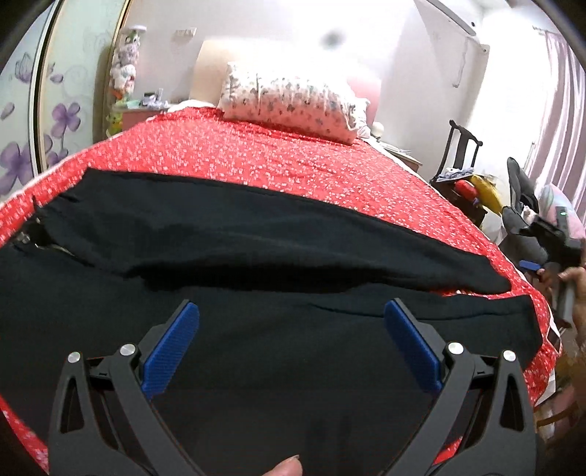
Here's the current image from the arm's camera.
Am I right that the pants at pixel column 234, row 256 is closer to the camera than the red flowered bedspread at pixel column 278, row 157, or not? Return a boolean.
true
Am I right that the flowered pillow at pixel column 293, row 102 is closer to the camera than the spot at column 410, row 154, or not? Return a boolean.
true
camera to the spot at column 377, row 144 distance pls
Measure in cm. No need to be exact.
146 cm
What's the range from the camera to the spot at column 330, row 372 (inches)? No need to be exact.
6 in
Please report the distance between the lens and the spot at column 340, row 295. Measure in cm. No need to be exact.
23 cm
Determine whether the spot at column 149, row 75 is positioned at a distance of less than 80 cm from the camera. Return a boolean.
false
